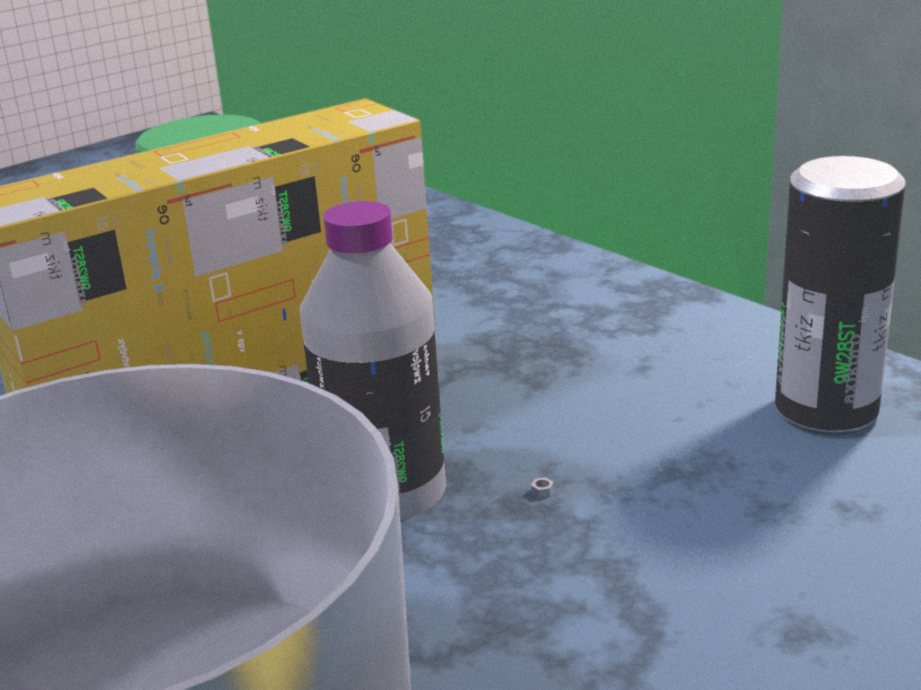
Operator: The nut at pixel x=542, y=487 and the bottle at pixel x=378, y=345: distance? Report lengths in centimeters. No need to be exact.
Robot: 12 centimetres
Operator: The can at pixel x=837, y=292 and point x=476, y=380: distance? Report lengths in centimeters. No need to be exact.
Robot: 21 centimetres
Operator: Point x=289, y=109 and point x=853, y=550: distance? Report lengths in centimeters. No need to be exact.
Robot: 323 centimetres
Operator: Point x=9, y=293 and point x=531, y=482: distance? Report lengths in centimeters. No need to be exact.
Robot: 26 centimetres
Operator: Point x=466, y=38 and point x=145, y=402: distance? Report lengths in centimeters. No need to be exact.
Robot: 390 centimetres
